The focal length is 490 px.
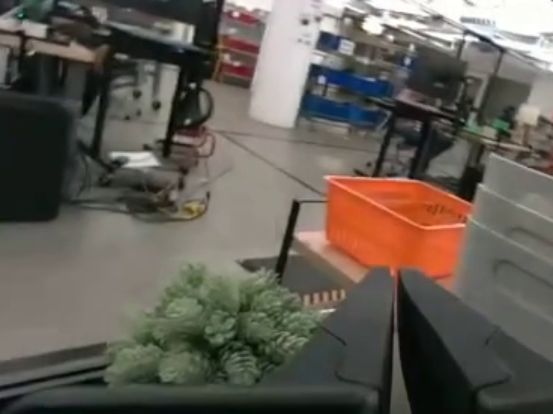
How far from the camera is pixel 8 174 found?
2.470m

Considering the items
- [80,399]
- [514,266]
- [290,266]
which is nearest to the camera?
[80,399]

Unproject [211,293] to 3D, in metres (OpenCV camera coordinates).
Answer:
(-0.041, 0.057, 0.331)

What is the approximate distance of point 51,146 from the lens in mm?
2537

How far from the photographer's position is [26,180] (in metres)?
2.522

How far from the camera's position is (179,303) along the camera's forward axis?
1.067 ft

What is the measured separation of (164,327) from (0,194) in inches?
97.37

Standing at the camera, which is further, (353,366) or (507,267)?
(507,267)

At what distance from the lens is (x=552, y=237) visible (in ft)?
0.799

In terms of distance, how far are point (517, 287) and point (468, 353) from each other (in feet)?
0.742

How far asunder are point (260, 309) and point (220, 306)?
27 millimetres

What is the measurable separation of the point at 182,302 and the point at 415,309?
0.260m

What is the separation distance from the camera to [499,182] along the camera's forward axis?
0.260 meters

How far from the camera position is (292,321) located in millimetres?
328

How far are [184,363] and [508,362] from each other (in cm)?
26.7

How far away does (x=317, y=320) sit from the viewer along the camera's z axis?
34.6 cm

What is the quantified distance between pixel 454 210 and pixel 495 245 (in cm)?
27.3

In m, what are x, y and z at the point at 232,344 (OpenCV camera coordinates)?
(-0.026, 0.086, 0.314)

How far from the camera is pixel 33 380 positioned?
0.406 meters

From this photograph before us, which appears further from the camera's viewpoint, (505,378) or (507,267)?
(507,267)

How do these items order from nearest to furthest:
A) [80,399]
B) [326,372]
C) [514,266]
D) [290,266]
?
[80,399]
[326,372]
[514,266]
[290,266]

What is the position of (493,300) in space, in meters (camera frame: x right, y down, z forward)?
(0.128, 0.056, 0.271)
